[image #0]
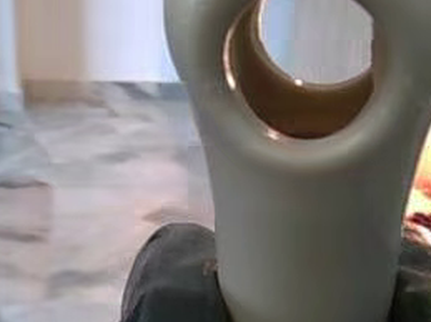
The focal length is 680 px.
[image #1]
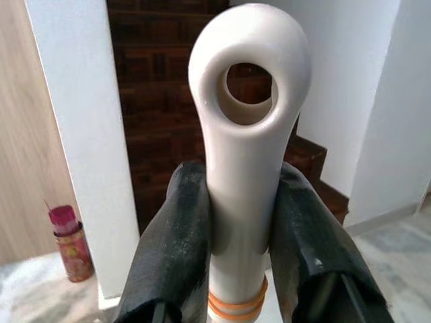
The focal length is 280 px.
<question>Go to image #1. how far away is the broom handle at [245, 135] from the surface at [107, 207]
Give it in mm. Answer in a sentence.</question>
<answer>The surface at [107, 207] and the broom handle at [245, 135] are 763 millimetres apart.</answer>
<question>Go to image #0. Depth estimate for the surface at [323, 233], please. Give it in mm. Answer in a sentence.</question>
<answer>In camera coordinates, the surface at [323, 233] has a depth of 66 millimetres.</answer>
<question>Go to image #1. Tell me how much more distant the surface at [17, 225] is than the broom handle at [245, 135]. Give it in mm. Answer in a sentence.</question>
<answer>From the camera, the surface at [17, 225] is more distant than the broom handle at [245, 135] by 1015 millimetres.</answer>
